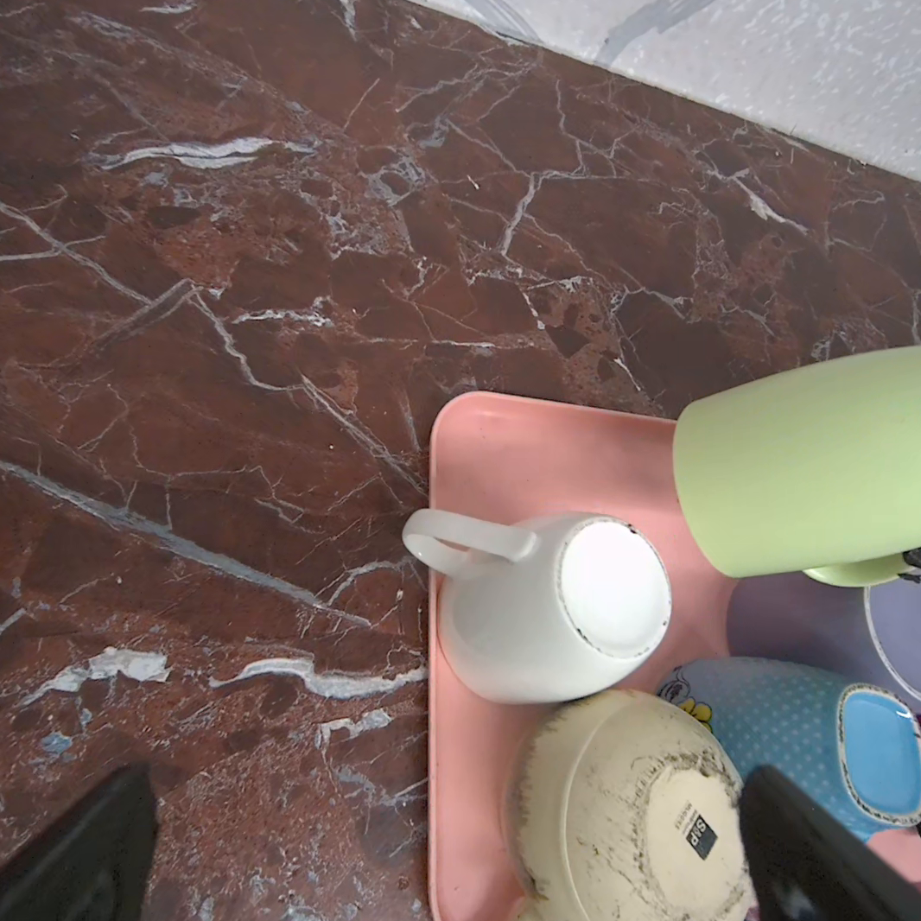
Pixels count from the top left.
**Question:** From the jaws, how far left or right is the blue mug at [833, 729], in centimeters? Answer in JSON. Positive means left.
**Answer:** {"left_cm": -15.7}

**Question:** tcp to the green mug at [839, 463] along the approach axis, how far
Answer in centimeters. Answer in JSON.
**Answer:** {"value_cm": 13.9}

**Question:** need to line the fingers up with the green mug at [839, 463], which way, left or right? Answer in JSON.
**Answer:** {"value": "right"}

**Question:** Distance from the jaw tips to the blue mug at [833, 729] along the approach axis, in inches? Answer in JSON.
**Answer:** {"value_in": 4.2}

